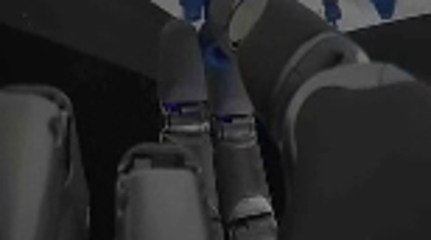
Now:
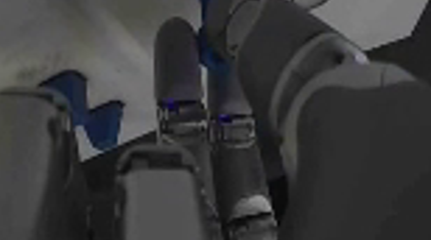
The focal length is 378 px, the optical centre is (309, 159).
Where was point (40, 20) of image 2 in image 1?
out of view
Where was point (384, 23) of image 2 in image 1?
out of view
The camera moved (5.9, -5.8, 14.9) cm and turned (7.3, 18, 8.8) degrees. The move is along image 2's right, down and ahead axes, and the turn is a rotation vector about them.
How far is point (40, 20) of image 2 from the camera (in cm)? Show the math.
Match in image 1: out of view, so can't triangulate
Depth: about 11.3 cm
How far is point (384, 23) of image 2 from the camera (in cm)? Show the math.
Match in image 1: out of view, so can't triangulate
Depth: about 24.0 cm
